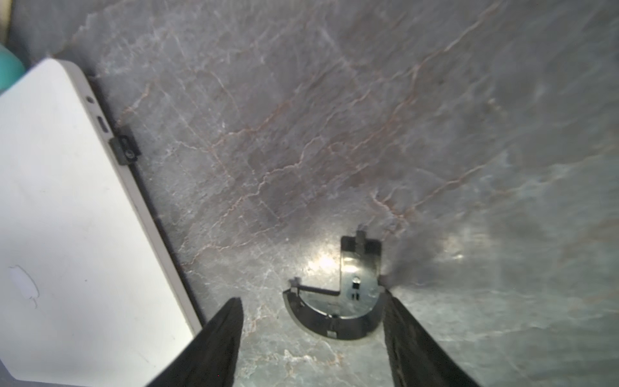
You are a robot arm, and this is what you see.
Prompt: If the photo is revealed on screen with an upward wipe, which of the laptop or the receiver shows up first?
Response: the laptop

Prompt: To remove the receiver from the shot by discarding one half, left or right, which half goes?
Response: left

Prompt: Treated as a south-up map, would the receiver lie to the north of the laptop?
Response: no

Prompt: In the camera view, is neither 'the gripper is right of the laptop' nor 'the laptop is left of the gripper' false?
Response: yes

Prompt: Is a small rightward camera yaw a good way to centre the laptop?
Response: no

